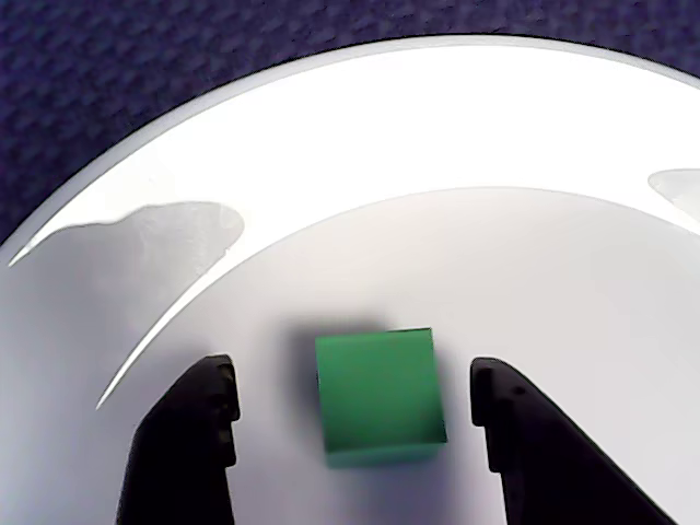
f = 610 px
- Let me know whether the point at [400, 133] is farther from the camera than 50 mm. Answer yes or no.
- yes
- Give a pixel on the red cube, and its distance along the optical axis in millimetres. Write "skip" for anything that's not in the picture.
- skip
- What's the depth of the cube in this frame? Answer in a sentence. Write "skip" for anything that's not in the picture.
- The cube sits about 104 mm away.
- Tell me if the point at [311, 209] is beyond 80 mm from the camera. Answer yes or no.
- yes
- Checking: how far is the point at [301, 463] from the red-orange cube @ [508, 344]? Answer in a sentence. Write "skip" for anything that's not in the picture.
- skip
